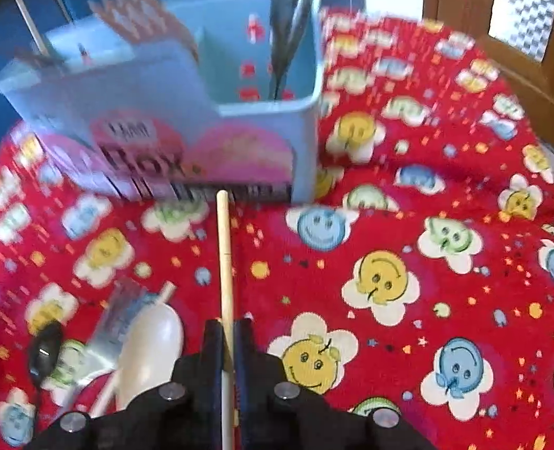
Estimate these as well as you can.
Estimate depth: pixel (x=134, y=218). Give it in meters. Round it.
approx. 0.19 m
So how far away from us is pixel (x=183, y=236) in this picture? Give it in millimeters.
approx. 180 mm
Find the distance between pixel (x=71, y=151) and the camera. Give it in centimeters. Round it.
approx. 17 cm
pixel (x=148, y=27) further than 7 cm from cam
yep
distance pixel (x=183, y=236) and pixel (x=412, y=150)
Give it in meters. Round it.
approx. 0.16 m
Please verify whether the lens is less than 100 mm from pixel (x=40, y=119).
nope
